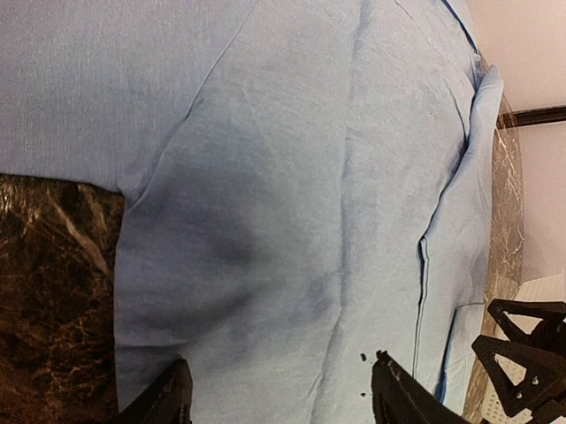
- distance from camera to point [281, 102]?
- 11.8 cm.
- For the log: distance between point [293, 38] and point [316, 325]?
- Roughly 13.0 cm in a straight line.
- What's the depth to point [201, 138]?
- Estimated at 9.8 cm.
